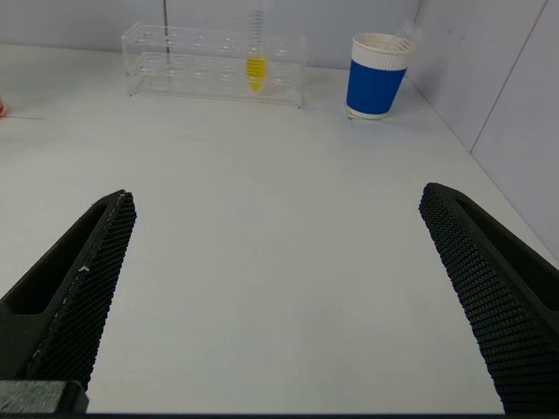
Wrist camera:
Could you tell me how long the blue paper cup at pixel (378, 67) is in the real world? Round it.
approx. 11 cm
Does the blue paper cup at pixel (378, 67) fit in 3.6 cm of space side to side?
no
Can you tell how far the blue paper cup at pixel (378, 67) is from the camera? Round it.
approx. 45 cm
